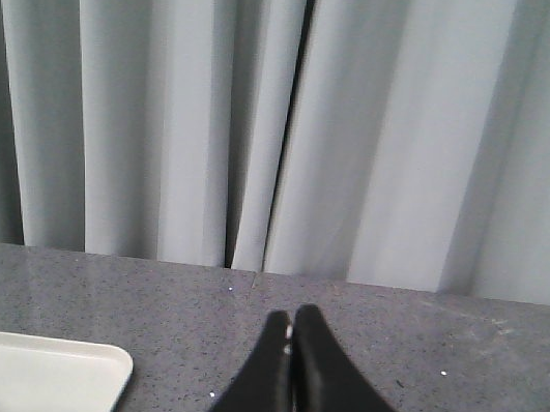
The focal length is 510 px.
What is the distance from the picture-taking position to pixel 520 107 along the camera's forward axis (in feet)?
2.059

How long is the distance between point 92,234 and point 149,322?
194mm

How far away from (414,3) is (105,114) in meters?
0.390

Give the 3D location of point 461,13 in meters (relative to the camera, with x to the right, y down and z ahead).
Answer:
(0.209, -0.216, 0.572)

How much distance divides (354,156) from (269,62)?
0.165m

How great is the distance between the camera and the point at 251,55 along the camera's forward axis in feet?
2.006

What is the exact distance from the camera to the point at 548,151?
634 mm

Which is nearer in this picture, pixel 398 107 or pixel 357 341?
pixel 357 341

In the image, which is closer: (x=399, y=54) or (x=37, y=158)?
(x=399, y=54)

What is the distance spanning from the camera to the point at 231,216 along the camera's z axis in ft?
2.230

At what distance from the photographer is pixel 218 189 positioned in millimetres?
650

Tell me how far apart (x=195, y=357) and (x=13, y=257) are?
12.08 inches

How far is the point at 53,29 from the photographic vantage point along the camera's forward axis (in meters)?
0.625

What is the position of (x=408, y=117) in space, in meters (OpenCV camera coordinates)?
(0.166, -0.110, 0.632)

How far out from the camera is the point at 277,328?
10.1 cm

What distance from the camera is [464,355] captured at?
21.73 inches

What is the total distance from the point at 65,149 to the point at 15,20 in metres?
0.165

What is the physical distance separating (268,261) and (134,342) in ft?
0.714

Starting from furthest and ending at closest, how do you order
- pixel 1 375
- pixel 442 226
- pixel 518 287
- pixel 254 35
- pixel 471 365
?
1. pixel 518 287
2. pixel 442 226
3. pixel 254 35
4. pixel 471 365
5. pixel 1 375

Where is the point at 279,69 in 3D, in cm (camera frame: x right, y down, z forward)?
(0.5, -15.7, 58.9)

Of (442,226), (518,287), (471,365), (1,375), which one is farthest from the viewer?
(518,287)

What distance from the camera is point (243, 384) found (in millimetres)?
81

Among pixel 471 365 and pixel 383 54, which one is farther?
pixel 383 54
